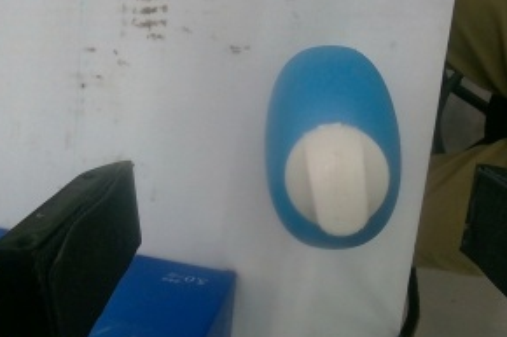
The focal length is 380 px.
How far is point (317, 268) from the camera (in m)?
0.316
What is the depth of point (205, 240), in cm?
32.7
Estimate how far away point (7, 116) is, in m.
0.341
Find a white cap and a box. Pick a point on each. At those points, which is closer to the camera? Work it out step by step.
White cap: pixel (338, 177), depth ≈ 11.3 cm
Box: pixel (163, 322), depth ≈ 24.1 cm
Depths: 11.3 < 24.1
Answer: white cap
